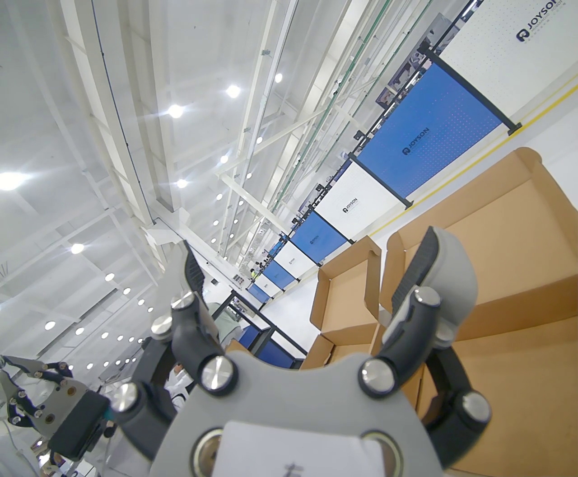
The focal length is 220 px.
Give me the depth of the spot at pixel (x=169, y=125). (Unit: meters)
3.50 m
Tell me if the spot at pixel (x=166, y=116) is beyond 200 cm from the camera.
Yes
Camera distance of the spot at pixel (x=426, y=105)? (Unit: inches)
89 in
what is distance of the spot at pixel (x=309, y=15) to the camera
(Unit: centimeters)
394 cm
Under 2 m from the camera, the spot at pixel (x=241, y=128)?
No
